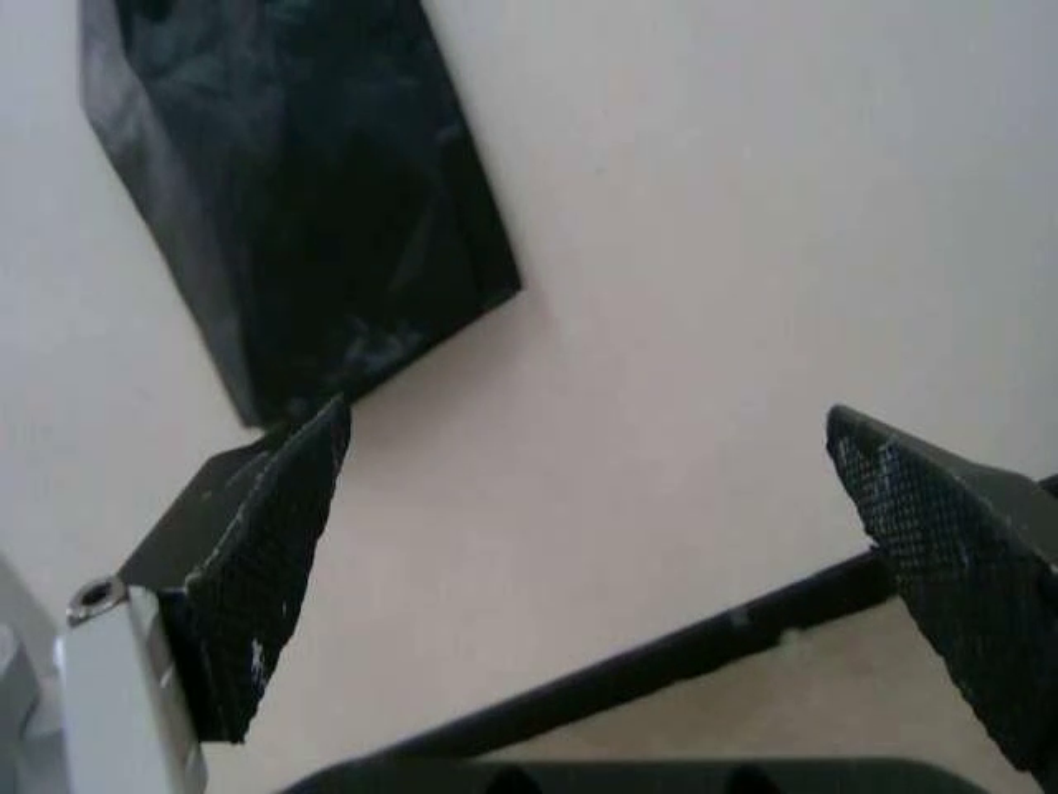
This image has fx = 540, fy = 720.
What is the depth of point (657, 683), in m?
0.600
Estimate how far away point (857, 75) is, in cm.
39.7
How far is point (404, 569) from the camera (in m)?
0.598
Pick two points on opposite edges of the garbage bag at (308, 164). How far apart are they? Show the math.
True size ≈ 27.9 cm
Edges: (149, 225), (458, 108)
Size in pixels = √((458 − 149)² + (225 − 108)²) = 330 px
